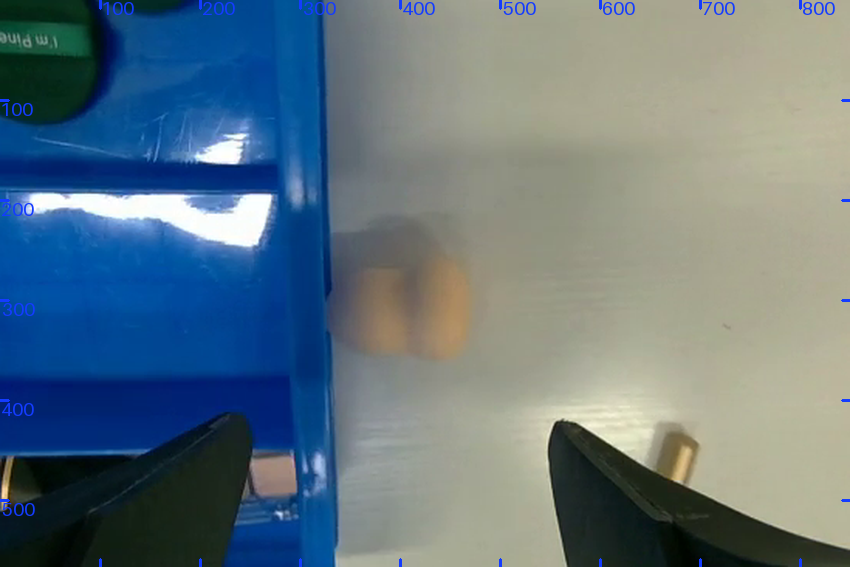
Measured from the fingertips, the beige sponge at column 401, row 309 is 109 mm away.
